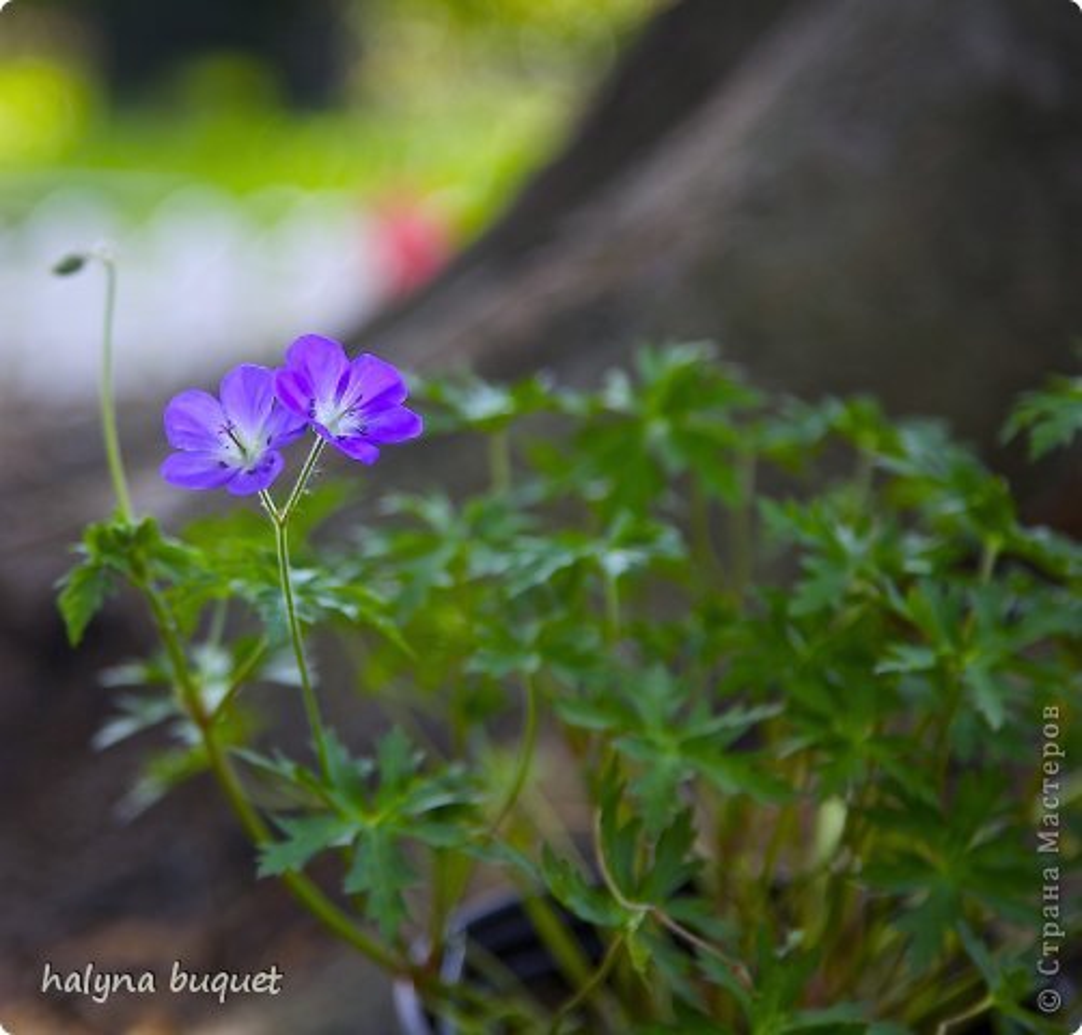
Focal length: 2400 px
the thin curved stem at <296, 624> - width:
0.002 m
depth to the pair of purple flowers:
0.537 m
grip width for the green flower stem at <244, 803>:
0.004 m
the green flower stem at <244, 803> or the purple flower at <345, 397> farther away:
the green flower stem
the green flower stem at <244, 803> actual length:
0.128 m
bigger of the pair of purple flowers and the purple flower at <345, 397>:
the pair of purple flowers
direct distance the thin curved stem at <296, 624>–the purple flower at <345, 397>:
0.060 m
